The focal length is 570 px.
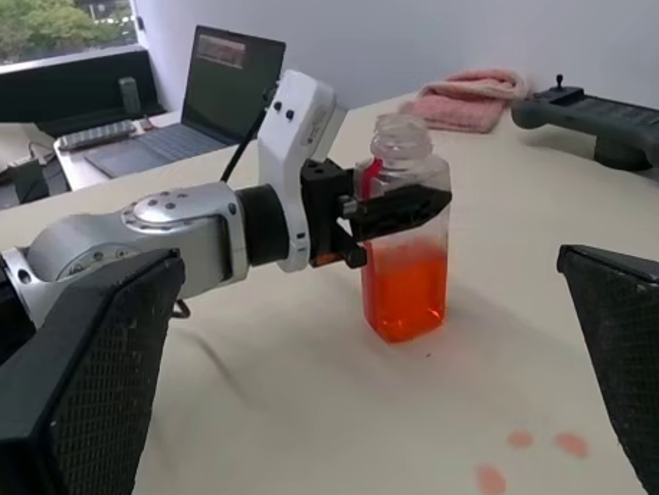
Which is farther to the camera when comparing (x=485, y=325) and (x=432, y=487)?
(x=485, y=325)

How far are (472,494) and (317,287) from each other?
22.0 cm

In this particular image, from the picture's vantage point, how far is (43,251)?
0.963ft

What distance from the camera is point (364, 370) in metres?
0.404

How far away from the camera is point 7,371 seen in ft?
0.208

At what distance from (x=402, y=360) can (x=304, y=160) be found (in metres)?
0.165

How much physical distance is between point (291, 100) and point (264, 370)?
0.191 meters

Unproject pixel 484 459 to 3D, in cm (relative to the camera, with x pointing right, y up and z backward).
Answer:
(9.0, -12.3, -33.8)

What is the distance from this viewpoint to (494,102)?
32.56 inches

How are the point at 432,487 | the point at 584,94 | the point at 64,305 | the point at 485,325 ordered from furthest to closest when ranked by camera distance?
the point at 584,94, the point at 485,325, the point at 432,487, the point at 64,305

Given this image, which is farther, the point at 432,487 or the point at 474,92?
the point at 474,92

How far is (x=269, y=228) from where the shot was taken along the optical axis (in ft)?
1.164

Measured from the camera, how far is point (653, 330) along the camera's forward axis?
0.078 metres

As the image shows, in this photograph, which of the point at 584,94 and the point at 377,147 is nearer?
the point at 377,147

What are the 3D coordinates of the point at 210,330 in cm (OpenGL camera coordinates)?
(-9.3, -6.5, -44.7)

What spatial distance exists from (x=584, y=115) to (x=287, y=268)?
0.465 m

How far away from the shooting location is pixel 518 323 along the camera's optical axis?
438 millimetres

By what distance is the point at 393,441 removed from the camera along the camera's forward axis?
1.158ft

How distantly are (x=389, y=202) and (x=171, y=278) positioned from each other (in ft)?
0.898

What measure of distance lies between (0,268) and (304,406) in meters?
0.201

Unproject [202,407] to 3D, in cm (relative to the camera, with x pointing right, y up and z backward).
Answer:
(-8.4, -10.5, -37.7)

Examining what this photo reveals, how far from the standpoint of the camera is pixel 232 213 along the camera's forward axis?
1.120 ft

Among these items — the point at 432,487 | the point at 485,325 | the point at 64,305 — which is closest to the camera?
the point at 64,305
